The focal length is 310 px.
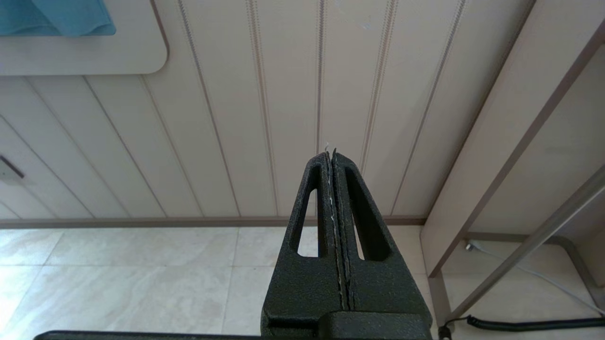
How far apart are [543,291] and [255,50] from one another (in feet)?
3.378

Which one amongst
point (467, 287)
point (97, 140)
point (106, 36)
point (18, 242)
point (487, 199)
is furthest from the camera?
point (18, 242)

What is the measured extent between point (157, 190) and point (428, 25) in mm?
817

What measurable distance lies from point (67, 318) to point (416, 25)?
114.7 cm

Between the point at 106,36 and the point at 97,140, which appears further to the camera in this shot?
the point at 97,140

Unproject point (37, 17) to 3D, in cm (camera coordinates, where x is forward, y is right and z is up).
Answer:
(54.0, -46.0, 26.5)

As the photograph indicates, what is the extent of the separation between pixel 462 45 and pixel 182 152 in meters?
0.681

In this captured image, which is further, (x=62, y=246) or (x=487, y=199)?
(x=62, y=246)

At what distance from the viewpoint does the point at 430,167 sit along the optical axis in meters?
0.860

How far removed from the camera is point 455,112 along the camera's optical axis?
0.723 meters

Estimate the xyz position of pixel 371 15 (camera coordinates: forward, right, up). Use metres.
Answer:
(0.565, 0.118, 0.282)

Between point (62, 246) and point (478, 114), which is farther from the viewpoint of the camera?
point (62, 246)

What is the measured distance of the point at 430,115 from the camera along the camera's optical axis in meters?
0.731

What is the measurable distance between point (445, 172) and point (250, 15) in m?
0.641

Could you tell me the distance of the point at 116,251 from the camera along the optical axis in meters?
0.996

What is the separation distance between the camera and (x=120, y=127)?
0.750 m

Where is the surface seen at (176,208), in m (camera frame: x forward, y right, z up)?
(0.998, -0.412, -0.115)

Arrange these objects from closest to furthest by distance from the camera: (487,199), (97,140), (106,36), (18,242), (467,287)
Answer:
(106,36), (487,199), (97,140), (467,287), (18,242)

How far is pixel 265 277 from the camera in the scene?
945 millimetres

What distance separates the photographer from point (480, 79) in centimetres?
66.0

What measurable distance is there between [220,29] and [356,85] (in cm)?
29.2

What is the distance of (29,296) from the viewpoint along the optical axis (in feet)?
3.056

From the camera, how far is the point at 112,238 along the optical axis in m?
1.026
